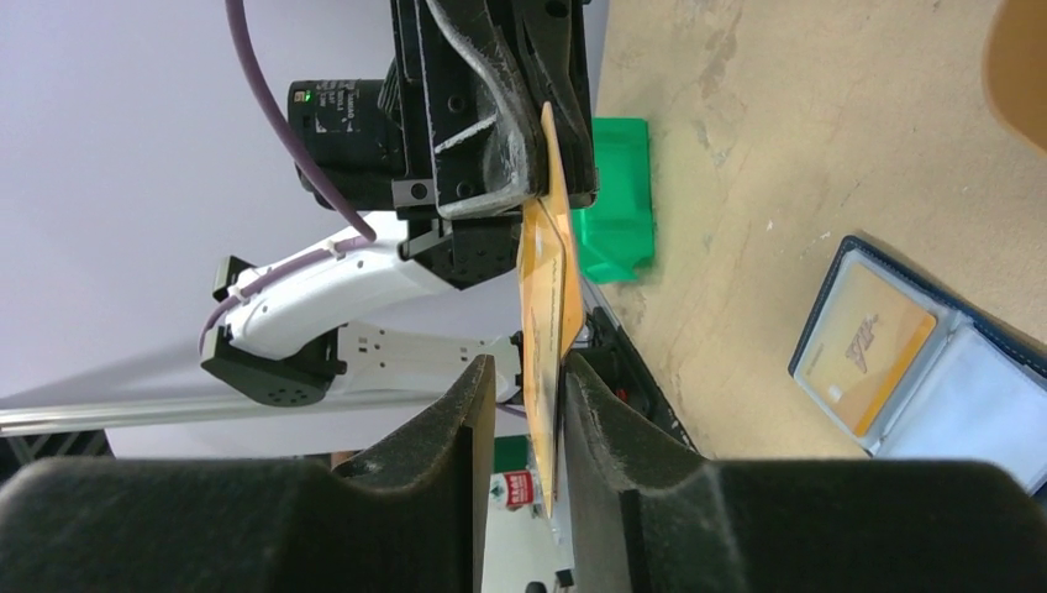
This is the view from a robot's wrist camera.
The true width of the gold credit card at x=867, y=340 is 5.4cm.
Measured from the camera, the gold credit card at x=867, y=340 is 28.6cm away.
